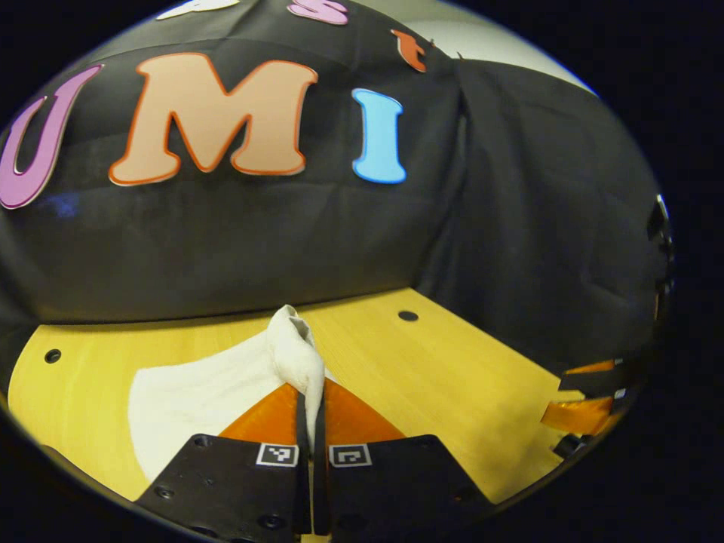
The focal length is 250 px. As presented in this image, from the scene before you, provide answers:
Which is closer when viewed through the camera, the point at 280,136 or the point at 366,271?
the point at 280,136

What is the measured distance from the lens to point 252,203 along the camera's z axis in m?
0.336

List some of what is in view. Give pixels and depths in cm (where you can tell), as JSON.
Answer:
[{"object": "white trousers", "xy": [294, 354]}, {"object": "wooden worktop", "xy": [451, 377], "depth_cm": 38.0}]

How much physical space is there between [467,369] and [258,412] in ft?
1.390

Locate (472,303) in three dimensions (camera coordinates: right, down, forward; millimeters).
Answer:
(327, 102, 649)

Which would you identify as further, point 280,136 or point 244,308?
point 244,308

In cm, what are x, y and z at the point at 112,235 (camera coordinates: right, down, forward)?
(-37.5, -6.9, 21.6)

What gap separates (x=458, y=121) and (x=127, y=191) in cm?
73.3

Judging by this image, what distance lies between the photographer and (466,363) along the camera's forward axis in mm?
417

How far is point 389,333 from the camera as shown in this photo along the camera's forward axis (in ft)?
1.638

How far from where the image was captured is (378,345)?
17.95 inches

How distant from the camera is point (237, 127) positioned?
26.4cm

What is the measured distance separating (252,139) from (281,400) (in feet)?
1.237

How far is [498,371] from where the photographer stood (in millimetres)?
389

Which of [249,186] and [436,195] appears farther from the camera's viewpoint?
[436,195]

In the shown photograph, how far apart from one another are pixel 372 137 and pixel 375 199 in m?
0.140

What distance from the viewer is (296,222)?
0.389 metres

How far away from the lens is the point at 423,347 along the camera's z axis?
0.463 m
